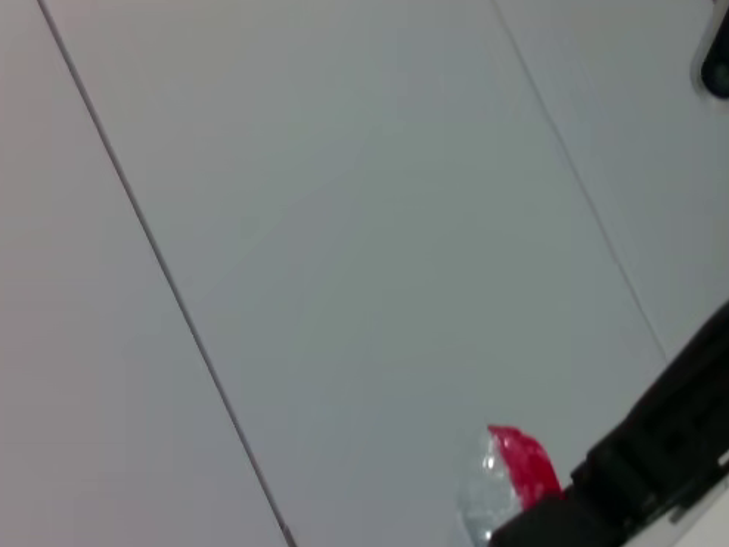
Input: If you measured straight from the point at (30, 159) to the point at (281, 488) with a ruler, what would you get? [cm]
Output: 19.8 centimetres
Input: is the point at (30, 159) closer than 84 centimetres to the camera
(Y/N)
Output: Y
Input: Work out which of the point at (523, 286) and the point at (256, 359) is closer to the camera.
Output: The point at (256, 359)
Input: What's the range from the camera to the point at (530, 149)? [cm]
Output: 63.7 centimetres
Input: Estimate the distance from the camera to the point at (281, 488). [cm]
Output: 45.0 centimetres
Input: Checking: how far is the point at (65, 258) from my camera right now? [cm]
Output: 41.7 centimetres
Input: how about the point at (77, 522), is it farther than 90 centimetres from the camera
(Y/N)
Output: N
